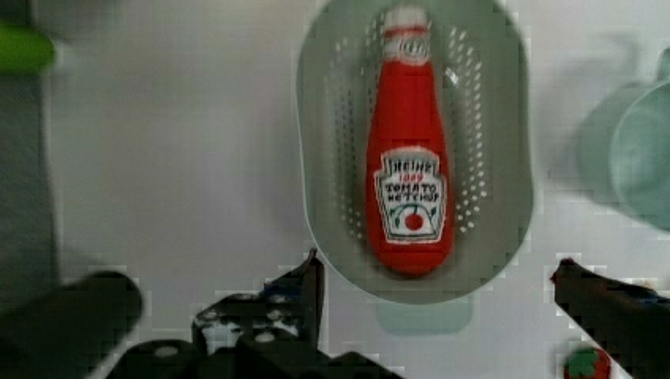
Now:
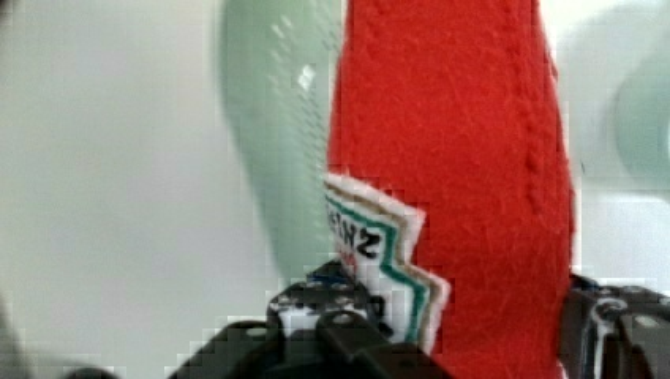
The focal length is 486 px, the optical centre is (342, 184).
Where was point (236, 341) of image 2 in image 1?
on the gripper
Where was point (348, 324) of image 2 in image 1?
on the gripper
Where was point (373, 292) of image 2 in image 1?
moved
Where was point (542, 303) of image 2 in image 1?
moved
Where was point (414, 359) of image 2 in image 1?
on the gripper
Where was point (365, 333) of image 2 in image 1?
on the gripper
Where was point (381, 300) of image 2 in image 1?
moved
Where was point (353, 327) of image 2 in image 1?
on the gripper
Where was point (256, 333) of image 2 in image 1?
on the gripper
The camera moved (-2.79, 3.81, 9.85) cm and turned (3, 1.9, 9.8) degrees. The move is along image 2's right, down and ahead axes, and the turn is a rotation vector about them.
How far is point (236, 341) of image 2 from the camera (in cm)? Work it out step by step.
In image 1: it moves with the camera, so can't triangulate
Estimated depth ≈ 9.8 cm
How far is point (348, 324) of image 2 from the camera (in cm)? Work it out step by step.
In image 1: it moves with the camera, so can't triangulate
Estimated depth ≈ 10.6 cm
